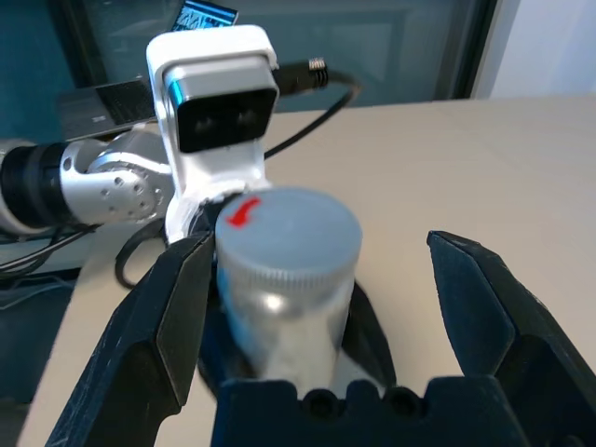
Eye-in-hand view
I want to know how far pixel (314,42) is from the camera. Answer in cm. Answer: 118.9 cm
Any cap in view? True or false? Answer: true
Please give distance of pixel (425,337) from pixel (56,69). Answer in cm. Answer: 118.3 cm
